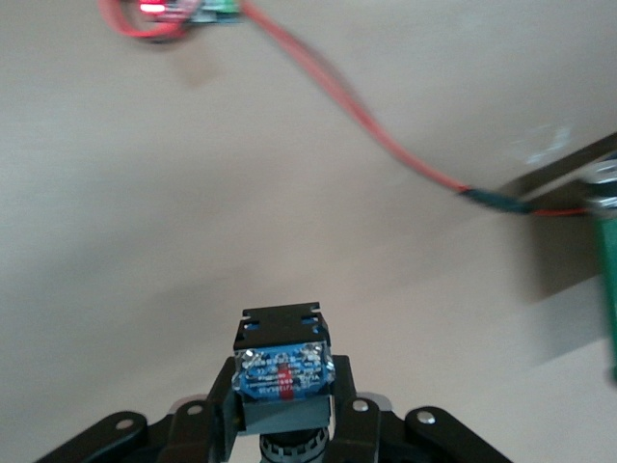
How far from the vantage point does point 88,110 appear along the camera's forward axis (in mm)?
220

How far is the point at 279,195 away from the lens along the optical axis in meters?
0.256

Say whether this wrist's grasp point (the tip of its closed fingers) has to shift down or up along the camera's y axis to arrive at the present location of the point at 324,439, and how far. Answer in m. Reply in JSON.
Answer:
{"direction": "down", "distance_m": 0.019}

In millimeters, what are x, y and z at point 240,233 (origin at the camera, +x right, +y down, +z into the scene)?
(-50, -1, 262)

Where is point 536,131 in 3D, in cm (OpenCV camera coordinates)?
(16.2, -7.5, 26.6)

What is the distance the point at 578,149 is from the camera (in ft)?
0.905

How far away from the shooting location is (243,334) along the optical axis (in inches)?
5.38

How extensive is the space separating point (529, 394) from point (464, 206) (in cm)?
21.8

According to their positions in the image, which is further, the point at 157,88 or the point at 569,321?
the point at 569,321

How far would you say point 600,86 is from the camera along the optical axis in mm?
261

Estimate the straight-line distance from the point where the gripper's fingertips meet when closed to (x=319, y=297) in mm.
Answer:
127

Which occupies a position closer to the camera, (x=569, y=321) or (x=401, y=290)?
(x=401, y=290)

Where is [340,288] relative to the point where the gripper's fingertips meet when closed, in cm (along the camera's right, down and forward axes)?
(3.3, -2.1, 12.5)

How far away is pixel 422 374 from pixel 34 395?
0.313 metres

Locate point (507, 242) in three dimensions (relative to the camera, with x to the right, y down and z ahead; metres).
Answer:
(0.156, 0.005, 0.296)

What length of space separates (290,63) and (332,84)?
2.9cm

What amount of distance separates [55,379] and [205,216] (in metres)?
0.173

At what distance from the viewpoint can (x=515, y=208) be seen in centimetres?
28.1

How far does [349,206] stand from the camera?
0.874 ft

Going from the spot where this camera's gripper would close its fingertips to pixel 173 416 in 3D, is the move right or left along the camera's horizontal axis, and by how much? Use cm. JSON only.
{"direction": "left", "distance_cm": 3.3}

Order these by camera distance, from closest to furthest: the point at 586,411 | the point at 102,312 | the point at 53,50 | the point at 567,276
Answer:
the point at 53,50, the point at 102,312, the point at 567,276, the point at 586,411

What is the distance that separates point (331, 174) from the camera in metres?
0.256

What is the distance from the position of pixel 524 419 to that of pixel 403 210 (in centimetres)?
26.8

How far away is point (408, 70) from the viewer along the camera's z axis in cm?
24.0

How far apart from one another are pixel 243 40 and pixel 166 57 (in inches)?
1.82

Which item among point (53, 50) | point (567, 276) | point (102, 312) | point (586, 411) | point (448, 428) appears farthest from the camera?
point (586, 411)
